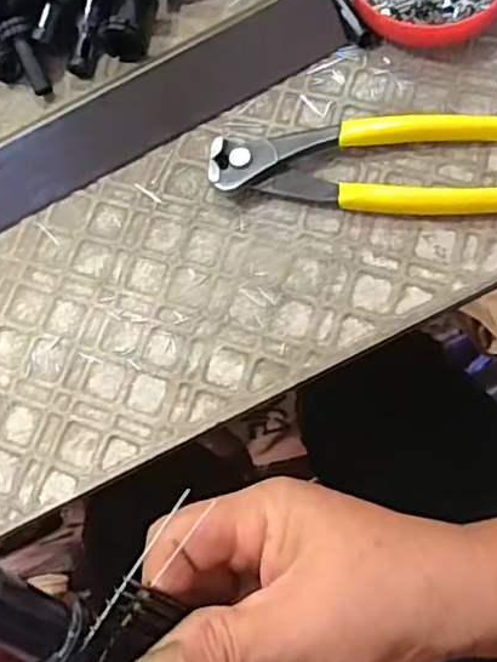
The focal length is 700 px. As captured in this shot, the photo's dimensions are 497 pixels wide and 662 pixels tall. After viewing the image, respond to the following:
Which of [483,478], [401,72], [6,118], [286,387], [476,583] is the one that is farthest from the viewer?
[483,478]

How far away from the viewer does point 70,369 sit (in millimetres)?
322

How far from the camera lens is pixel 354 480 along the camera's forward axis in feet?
1.812

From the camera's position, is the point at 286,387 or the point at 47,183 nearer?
the point at 286,387

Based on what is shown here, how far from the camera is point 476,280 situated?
29.9 cm

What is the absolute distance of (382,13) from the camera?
323 millimetres

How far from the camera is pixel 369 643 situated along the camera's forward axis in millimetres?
230

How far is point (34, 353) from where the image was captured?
1.073 feet

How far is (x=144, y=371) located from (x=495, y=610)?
16.6 centimetres

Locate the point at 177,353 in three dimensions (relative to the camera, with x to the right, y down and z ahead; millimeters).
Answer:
(-31, 9, 315)

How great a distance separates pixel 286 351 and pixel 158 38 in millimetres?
188

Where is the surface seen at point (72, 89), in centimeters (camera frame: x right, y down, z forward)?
(-9.4, -12.9, 36.7)

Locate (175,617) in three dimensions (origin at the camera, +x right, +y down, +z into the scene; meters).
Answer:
(-0.024, 0.094, 0.243)

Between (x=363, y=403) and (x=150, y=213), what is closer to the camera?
(x=150, y=213)

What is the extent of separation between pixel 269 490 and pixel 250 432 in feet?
2.576

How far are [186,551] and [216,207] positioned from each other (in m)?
0.158

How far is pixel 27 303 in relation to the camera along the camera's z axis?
336 mm

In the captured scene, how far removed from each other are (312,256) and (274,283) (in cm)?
2.1

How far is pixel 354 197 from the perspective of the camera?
1.019ft

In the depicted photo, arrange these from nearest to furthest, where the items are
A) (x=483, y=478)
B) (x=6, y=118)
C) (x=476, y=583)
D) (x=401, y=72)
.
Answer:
1. (x=476, y=583)
2. (x=401, y=72)
3. (x=6, y=118)
4. (x=483, y=478)

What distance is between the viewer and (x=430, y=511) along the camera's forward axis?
525 millimetres

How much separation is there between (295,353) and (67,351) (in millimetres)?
104
